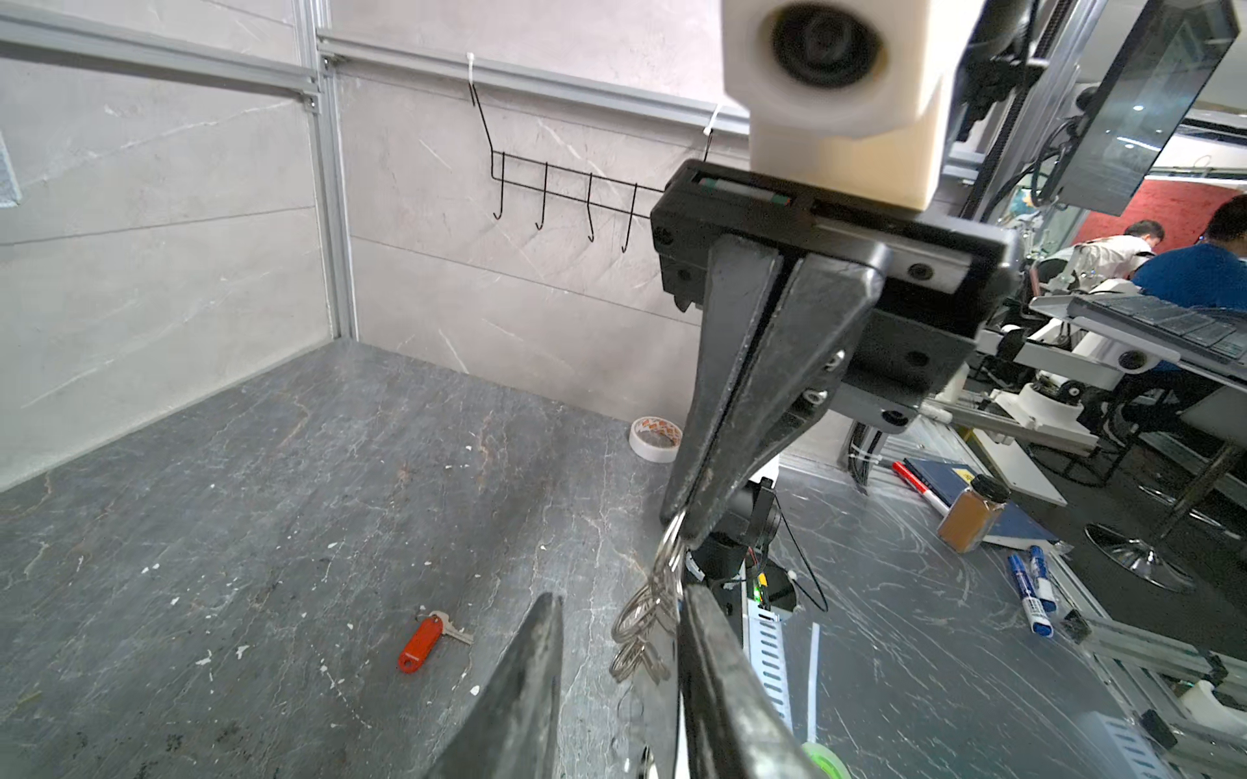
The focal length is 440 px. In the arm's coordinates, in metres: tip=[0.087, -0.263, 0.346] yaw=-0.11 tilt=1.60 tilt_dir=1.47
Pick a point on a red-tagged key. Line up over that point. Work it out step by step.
Red-tagged key: at (421, 644)
Going straight down, the gripper lands: below the image
Offset right in the image ≈ -0.139 m
Offset up in the image ≈ 0.201 m
Image right, in the arm's axes = (cos(yaw), sin(yaw)) = (cos(-0.11), sin(-0.11)) = (0.994, -0.110)
Image up, in the arm's axes = (-sin(yaw), cos(yaw)) = (0.110, 0.994)
Move = offset right · image right + offset up · image up = -0.139 · (0.994, -0.110) + 0.201 · (0.110, 0.994) = (-0.116, 0.215) m
Target = tip + move = (0.087, -0.263) + (-0.116, 0.215) = (-0.029, -0.048) m
Distance to move = √((-0.116)² + 0.215²) = 0.244 m
Lined up before moving (within 0.02 m)? 0.244 ≥ 0.02, so no
